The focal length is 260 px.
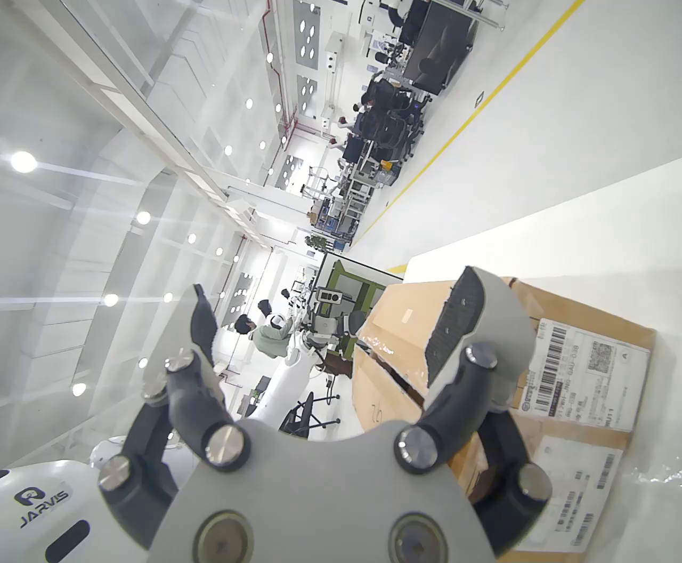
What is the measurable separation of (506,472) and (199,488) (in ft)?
0.245

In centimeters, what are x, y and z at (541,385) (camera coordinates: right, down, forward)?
(16.9, 9.4, 19.0)

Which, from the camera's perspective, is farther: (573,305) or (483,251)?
(483,251)

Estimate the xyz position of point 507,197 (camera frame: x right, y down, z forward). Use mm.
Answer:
(1103, -451, 1535)

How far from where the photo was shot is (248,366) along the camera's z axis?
5888 mm

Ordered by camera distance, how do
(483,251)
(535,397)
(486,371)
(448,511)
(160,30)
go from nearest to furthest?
(448,511) < (486,371) < (535,397) < (483,251) < (160,30)

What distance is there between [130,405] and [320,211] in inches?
223.84

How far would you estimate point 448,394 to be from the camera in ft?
0.220

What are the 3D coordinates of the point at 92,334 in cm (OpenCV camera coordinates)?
(-399.5, 108.5, 398.9)

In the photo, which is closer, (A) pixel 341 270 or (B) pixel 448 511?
(B) pixel 448 511

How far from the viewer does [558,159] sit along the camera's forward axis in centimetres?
123.1

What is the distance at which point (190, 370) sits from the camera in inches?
2.92

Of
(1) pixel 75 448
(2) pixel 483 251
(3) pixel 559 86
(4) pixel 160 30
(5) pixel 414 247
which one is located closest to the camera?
(2) pixel 483 251

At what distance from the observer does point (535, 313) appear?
192mm

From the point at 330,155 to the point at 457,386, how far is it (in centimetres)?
662.7

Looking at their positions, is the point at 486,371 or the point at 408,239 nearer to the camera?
the point at 486,371

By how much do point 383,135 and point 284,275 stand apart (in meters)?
4.001

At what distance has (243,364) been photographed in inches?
235.71

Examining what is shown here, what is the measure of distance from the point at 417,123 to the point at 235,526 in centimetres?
477.1

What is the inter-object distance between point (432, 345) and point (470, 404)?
3.5 centimetres

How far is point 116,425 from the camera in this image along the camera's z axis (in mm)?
4551

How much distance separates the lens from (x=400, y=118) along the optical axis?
391.3 cm

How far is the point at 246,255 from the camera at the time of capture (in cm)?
678.3
